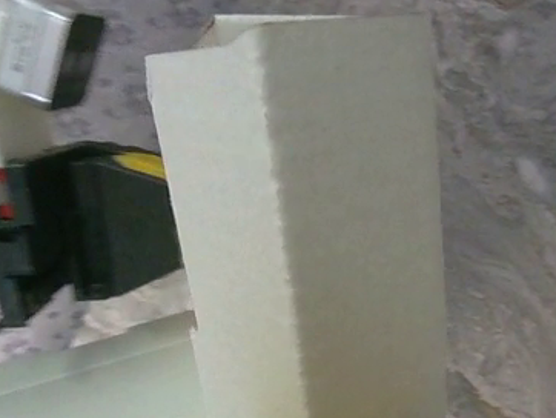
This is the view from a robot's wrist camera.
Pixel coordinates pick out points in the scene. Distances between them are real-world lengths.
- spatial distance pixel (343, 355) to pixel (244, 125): 33 mm
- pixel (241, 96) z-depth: 73 mm
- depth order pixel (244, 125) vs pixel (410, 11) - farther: Pixel (410, 11)
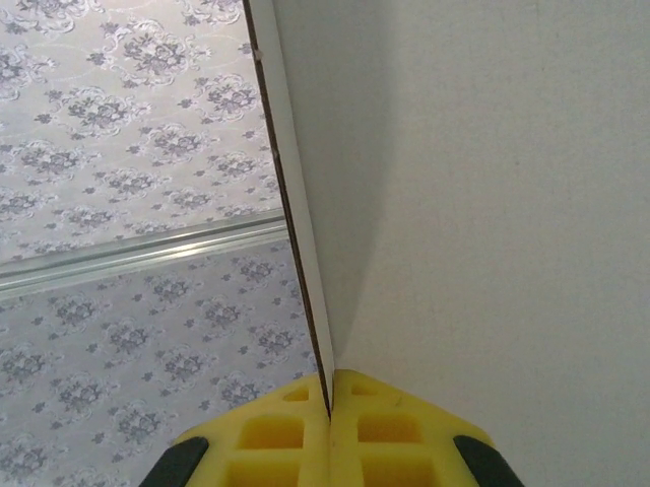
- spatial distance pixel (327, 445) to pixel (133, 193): 514 mm
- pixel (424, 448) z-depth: 61 mm
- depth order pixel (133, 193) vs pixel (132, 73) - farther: Pixel (133, 193)
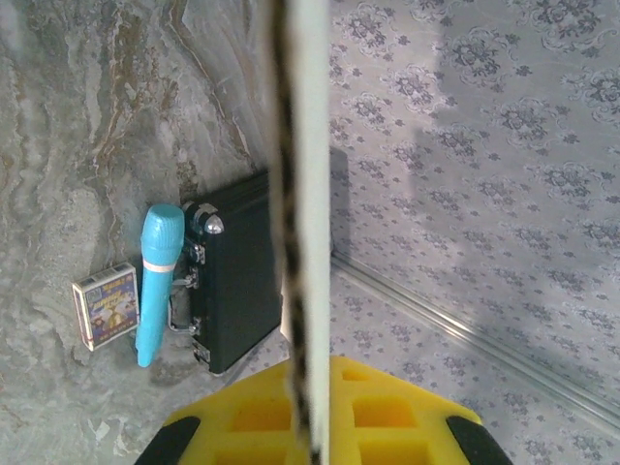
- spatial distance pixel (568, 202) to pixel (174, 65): 460 mm
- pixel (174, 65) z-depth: 369 mm
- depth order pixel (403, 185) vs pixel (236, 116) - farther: Pixel (403, 185)
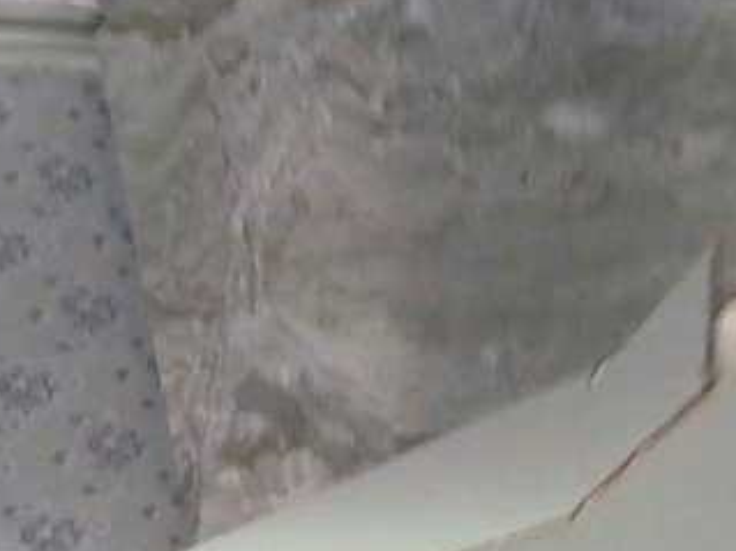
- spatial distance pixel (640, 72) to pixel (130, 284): 520 mm
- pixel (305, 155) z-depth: 528 mm
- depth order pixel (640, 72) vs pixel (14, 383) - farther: Pixel (14, 383)
